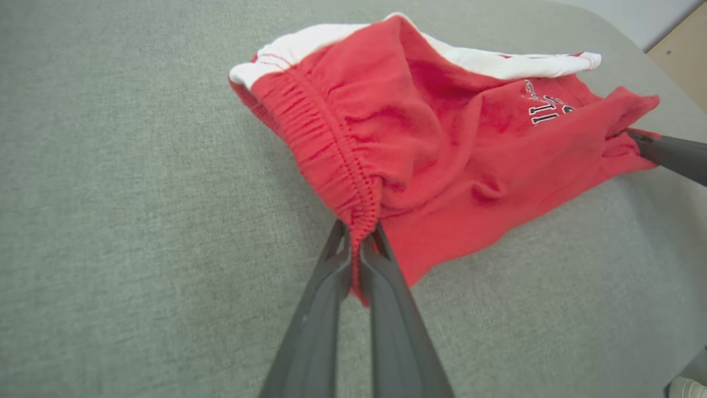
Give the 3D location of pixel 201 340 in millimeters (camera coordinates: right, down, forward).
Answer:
(-59, 59, 103)

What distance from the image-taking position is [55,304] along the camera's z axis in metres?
0.097

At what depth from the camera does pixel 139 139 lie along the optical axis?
13.3cm

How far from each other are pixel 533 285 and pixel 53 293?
0.723ft

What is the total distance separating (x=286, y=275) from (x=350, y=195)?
0.179ft

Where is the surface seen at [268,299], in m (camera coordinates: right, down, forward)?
(-0.036, 0.047, 0.115)

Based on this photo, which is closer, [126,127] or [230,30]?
[126,127]

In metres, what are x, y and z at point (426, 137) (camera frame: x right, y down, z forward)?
(0.030, -0.021, 0.111)

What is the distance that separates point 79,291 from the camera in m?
0.100

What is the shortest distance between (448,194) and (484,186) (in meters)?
0.023

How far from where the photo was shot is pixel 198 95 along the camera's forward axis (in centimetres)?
15.3

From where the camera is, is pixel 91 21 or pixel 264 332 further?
pixel 91 21

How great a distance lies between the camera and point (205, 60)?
6.62 inches

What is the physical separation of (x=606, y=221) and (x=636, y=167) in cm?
6.0

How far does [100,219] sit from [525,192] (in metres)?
0.217

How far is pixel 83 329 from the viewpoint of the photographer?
0.314 feet

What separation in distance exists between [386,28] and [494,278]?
0.132 m

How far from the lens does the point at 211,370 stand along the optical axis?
10.0cm

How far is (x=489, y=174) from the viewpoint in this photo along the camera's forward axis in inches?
5.81

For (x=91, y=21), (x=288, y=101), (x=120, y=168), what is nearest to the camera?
(x=288, y=101)

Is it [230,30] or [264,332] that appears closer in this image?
[264,332]

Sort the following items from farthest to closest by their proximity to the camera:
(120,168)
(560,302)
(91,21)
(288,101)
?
(91,21), (560,302), (120,168), (288,101)

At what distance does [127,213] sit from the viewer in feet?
0.381
